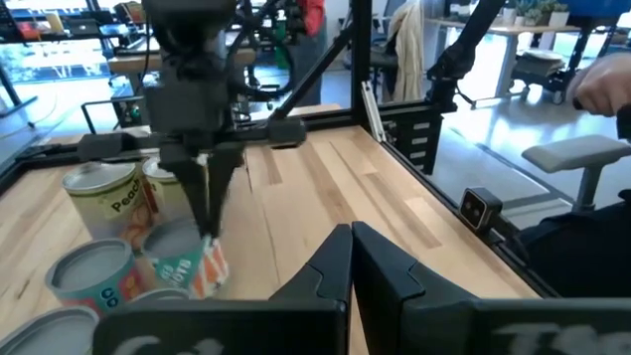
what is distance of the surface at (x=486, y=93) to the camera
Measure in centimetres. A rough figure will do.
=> approximately 364 centimetres
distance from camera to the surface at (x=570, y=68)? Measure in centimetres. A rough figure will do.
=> approximately 338 centimetres
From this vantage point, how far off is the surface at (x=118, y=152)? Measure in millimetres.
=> approximately 255 millimetres
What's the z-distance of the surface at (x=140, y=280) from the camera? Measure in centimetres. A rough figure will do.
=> approximately 30 centimetres
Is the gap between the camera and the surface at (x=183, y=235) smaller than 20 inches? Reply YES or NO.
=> YES
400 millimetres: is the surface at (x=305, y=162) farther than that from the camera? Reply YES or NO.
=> YES
